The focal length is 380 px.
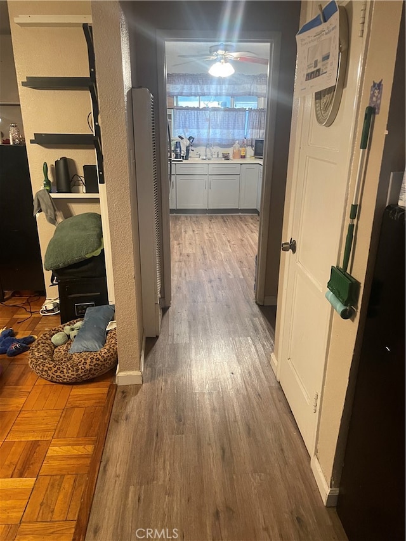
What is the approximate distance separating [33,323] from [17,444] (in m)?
1.26

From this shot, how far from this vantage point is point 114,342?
237cm

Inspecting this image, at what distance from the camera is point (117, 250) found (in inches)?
80.1

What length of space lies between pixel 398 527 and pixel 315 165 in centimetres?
131

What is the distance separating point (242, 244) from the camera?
16.2 ft

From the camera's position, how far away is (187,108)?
660 cm

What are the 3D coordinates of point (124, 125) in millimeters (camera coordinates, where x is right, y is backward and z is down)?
(-380, -1831, -700)

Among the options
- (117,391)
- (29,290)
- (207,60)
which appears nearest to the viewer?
(117,391)

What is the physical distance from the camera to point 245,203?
6.41 meters

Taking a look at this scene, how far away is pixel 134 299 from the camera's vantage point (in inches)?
83.6

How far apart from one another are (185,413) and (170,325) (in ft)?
3.22

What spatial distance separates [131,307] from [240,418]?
837mm

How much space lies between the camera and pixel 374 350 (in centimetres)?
118

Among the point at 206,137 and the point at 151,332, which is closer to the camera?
the point at 151,332

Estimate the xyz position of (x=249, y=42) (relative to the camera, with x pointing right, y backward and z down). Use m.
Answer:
(0.33, -2.71, -1.63)

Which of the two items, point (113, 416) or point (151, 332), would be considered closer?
point (113, 416)

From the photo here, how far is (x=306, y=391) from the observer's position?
1811 millimetres

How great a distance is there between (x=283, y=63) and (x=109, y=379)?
2476 mm

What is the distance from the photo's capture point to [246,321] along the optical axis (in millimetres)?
3004

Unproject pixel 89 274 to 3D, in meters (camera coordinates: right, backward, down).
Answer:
(-0.80, -2.69, 0.03)

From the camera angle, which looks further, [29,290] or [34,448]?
[29,290]

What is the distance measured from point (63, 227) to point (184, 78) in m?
4.72

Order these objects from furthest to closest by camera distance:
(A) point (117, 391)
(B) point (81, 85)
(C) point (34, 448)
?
(B) point (81, 85)
(A) point (117, 391)
(C) point (34, 448)
